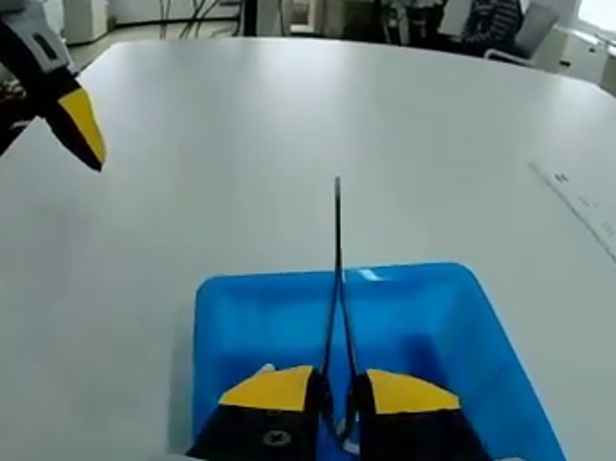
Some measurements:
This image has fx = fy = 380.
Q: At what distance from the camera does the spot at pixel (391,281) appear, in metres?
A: Measured from the camera, the spot at pixel (391,281) is 0.165 m away.
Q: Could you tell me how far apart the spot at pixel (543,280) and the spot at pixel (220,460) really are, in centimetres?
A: Between the spot at pixel (543,280) and the spot at pixel (220,460), the distance is 24.7 cm.
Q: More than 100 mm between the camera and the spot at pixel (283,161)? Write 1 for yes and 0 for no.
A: 1
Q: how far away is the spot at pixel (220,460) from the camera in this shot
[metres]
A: The estimated depth of the spot at pixel (220,460) from the camera is 0.065 m.
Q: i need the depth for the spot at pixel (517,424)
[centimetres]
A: The distance between the lens and the spot at pixel (517,424) is 11.8 cm.
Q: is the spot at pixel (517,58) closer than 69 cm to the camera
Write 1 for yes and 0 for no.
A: 0
